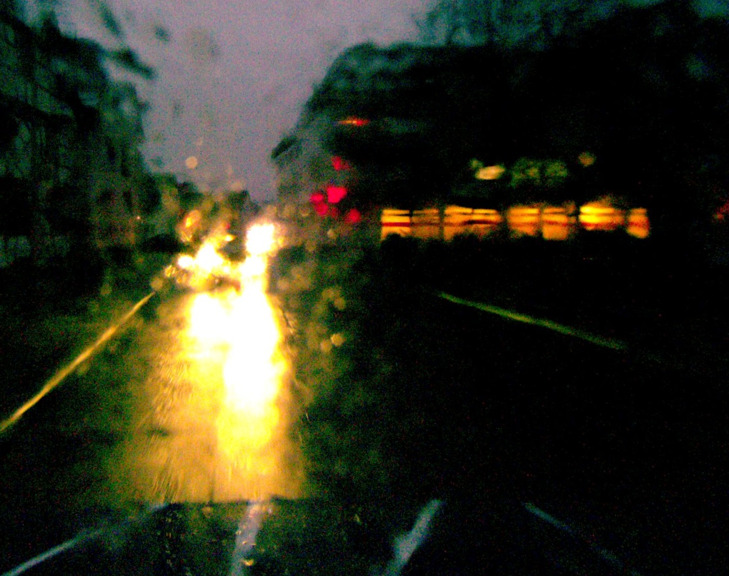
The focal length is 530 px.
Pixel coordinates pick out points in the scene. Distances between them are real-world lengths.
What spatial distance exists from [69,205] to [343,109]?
22.2m

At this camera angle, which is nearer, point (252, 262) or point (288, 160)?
point (252, 262)

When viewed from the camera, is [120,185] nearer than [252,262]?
No

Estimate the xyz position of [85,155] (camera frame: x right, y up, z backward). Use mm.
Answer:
(-10346, 4892, -18081)

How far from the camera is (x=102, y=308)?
10.9 metres

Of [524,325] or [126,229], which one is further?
[126,229]

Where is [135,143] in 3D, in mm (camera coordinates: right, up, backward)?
(-11263, 7105, -24392)

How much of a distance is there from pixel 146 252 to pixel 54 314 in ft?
59.7

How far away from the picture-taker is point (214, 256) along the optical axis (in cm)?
1575

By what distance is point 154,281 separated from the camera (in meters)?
16.9

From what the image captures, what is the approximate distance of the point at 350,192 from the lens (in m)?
32.2

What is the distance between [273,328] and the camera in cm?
914

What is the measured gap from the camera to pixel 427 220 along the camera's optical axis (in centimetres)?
3689

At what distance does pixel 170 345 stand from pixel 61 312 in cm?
384

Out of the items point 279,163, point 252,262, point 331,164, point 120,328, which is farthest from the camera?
point 279,163

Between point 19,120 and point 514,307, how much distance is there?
13216mm

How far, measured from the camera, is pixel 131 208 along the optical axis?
78.3 ft

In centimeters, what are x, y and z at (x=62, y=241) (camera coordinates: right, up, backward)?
(-999, 146, -1616)

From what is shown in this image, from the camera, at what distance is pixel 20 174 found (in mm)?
12974

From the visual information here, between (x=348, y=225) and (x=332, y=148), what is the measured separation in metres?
5.42

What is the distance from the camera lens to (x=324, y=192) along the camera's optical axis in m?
35.6

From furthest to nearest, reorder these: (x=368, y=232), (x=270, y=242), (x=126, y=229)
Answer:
(x=270, y=242) > (x=368, y=232) > (x=126, y=229)

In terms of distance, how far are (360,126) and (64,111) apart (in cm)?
2748
